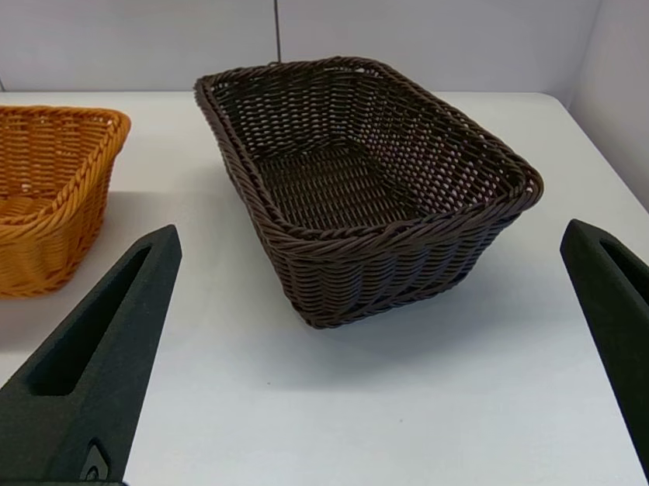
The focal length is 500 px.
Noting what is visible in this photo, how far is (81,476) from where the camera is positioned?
0.071 m

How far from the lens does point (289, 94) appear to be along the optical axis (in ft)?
1.682

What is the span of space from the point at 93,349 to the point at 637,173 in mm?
595

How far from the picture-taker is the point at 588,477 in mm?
256

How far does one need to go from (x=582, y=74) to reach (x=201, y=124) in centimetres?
49.9

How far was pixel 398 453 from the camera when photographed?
0.271 m

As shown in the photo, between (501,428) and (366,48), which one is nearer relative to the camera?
(501,428)

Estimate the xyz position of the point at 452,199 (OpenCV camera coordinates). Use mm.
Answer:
(104, -35, 408)

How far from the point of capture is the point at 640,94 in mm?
539

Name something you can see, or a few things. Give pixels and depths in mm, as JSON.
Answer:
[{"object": "dark brown basket", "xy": [362, 187], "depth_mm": 487}]

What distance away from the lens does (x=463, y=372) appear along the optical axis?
314 millimetres

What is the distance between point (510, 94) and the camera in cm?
68.5

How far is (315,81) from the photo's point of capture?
515 mm

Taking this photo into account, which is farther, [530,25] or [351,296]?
[530,25]

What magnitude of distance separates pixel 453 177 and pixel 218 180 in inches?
9.47

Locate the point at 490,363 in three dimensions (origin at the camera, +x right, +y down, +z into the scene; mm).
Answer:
(106, 78, 319)

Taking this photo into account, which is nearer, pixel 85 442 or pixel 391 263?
pixel 85 442

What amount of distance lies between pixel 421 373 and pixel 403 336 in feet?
0.105
